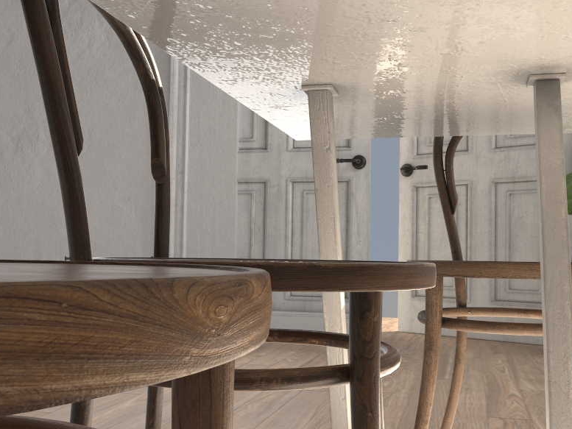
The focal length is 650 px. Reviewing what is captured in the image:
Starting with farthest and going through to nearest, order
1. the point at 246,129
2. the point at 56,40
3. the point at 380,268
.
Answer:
1. the point at 246,129
2. the point at 56,40
3. the point at 380,268

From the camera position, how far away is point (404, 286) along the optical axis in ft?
2.29

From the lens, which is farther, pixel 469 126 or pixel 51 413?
pixel 51 413

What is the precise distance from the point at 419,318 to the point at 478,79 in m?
0.52

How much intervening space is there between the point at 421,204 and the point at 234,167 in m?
1.14

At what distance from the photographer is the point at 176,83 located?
3960mm

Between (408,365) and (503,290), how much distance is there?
111 cm

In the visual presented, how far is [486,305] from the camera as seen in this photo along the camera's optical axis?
11.8 feet

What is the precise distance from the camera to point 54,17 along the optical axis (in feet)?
2.42

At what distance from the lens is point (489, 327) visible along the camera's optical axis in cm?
118

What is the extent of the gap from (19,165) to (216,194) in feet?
4.48

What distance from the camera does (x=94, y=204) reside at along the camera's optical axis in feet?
13.4

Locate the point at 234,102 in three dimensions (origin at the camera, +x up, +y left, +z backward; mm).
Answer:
(659, 303, -3878)

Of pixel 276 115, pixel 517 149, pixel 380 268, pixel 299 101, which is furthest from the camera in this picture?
pixel 517 149

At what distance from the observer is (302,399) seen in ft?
6.77

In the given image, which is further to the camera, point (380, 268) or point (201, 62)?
point (201, 62)

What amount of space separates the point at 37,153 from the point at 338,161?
6.45ft

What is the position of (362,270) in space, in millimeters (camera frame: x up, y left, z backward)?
(-57, -78, -661)

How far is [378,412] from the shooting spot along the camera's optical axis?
0.67m

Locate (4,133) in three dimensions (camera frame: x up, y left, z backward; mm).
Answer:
(522, 1816, -4298)

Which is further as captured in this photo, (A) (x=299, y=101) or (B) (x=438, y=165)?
(B) (x=438, y=165)

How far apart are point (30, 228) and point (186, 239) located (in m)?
1.07

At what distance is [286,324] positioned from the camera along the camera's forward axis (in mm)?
3676
